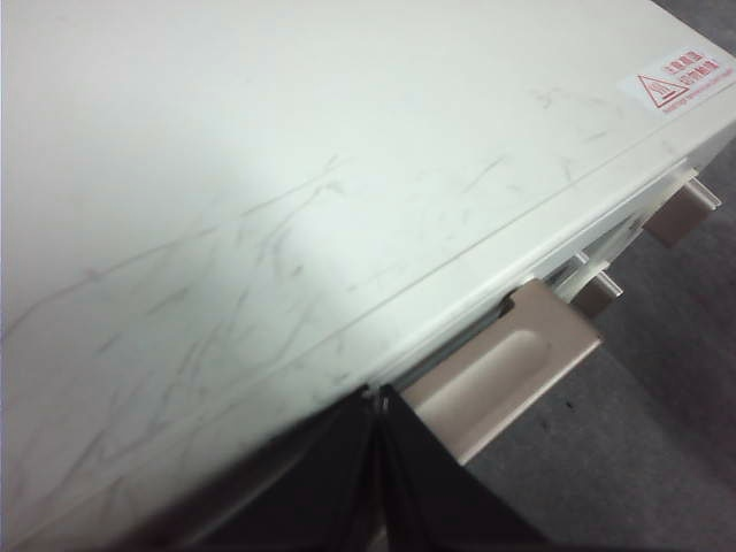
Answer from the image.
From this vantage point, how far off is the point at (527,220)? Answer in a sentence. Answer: The point at (527,220) sits 5.5 inches from the camera.
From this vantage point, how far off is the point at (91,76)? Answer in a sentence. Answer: The point at (91,76) sits 5.7 inches from the camera.
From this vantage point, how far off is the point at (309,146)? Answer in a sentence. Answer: The point at (309,146) sits 5.6 inches from the camera.
